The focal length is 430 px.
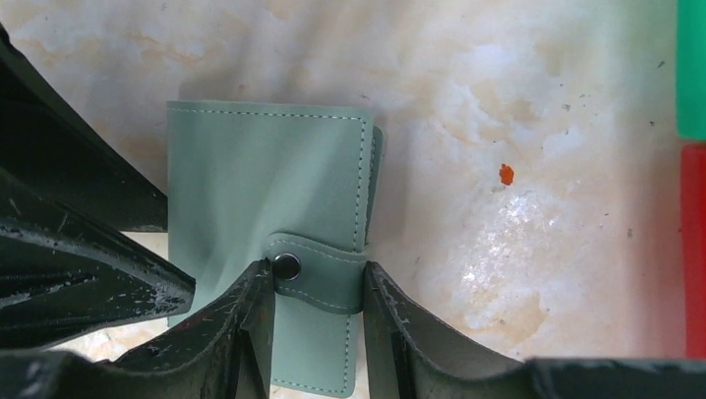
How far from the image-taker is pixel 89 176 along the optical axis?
13.4 cm

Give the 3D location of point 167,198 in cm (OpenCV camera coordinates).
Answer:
(-6.8, -0.1, 15.2)

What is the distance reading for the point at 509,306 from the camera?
0.158 meters

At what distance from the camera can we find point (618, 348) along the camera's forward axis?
0.507 ft

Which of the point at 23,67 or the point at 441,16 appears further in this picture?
the point at 441,16

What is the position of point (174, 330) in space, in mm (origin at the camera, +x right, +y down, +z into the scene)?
(-37, 27, 85)

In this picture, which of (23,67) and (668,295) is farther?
(668,295)

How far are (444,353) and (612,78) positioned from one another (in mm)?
113

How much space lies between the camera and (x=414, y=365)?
0.067 m

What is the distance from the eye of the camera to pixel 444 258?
158 mm

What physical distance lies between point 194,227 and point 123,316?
0.048 metres

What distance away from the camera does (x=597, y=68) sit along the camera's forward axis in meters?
0.139

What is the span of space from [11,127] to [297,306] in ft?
0.337

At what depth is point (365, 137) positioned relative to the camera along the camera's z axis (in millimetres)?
134

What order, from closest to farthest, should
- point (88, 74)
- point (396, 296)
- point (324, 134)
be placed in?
point (396, 296)
point (324, 134)
point (88, 74)

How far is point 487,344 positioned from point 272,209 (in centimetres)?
9.5

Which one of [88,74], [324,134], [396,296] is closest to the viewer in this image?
[396,296]

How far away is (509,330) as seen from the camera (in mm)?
159

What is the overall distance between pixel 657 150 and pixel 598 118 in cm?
2.1

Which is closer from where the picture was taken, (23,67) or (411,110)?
(23,67)

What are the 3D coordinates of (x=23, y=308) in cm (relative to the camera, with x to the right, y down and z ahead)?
(-7.2, 2.4, 8.7)

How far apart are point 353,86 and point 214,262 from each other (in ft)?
0.263

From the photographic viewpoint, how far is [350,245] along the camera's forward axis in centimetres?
14.0
